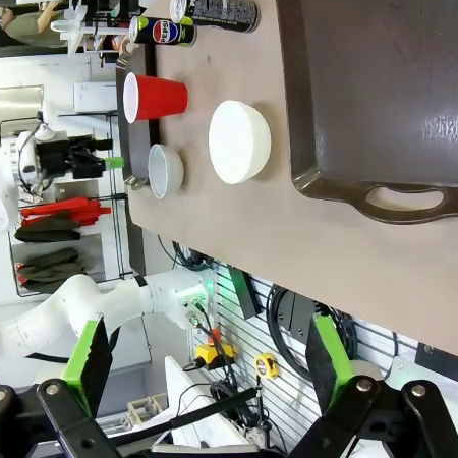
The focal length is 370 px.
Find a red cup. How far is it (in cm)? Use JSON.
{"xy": [151, 97], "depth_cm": 64.3}
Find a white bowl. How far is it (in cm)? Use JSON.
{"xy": [164, 163], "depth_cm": 75.9}
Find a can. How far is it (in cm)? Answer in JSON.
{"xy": [228, 12], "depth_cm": 43.4}
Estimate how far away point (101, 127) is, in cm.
402.2
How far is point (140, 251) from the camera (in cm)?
450.8
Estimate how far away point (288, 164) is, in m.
0.458
